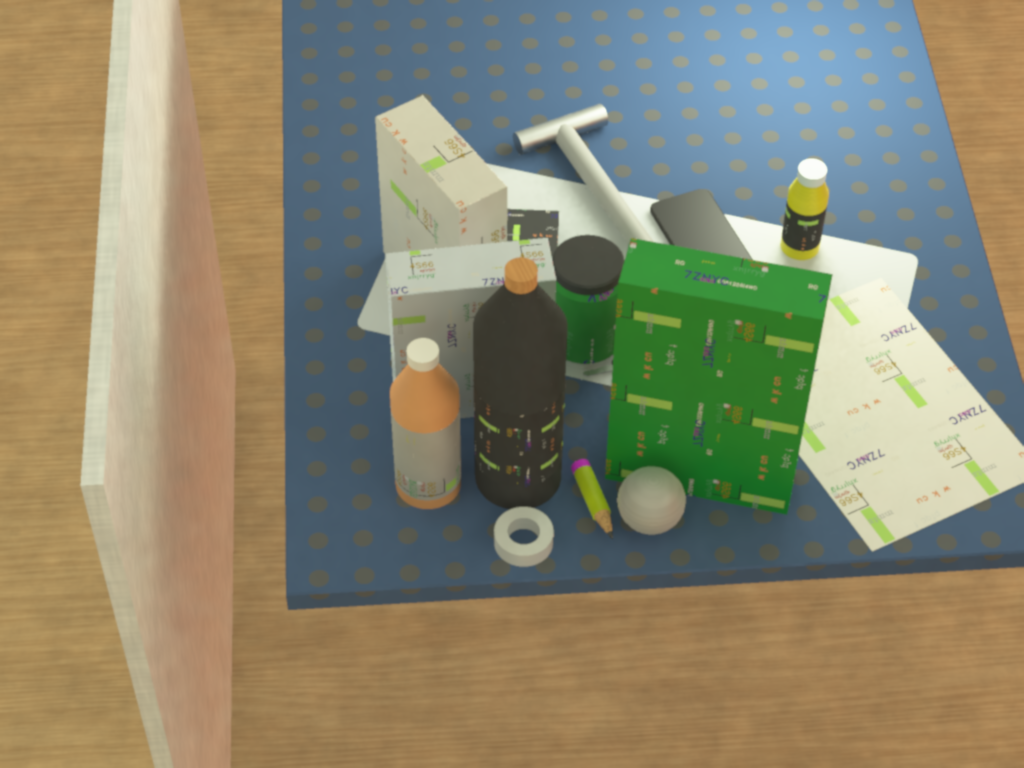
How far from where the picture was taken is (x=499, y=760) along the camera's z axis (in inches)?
115.05

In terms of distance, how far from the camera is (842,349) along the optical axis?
2.226 metres

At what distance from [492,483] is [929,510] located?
0.439 m

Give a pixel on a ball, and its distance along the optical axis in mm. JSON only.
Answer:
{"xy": [651, 500], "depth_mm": 2028}

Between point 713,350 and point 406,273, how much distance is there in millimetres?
312

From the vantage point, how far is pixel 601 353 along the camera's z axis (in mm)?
2196

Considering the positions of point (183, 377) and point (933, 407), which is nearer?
point (933, 407)

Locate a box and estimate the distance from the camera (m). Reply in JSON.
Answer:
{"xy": [713, 371], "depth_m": 1.948}

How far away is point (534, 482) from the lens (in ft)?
6.762

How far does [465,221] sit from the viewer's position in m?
2.086

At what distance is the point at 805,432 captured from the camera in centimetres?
215.6

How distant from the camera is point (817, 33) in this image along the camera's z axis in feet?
8.328

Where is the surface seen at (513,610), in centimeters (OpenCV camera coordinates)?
(0.2, 33.3, 307.7)

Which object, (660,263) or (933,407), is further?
(933,407)

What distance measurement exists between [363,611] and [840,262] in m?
1.071

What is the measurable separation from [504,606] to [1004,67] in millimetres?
1476

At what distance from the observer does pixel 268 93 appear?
3759mm

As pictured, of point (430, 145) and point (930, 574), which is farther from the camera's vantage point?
point (930, 574)

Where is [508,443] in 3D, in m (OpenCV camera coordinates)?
(-0.003, 0.057, 2.009)
